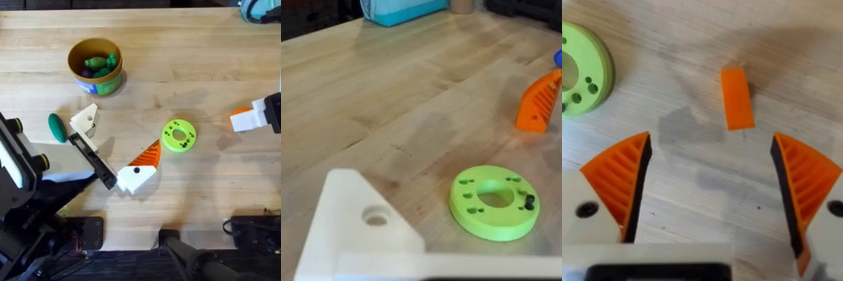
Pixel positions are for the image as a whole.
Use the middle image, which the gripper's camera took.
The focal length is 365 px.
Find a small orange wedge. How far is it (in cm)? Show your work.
Position in the image: (538, 107)
Edge pixels: (527, 130), (547, 73)
Apparent span = sqrt((547 - 527)^2 + (130 - 73)^2) = 60 px
Actual span: about 8.1 cm
Depth = focal length * actual span / apparent span = 365 * 8.1 / 60 = 49.3 cm
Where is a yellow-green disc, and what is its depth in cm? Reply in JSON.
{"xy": [493, 204], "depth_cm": 36.9}
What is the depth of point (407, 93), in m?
0.538
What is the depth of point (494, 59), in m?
0.649
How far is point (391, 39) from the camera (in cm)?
68.8
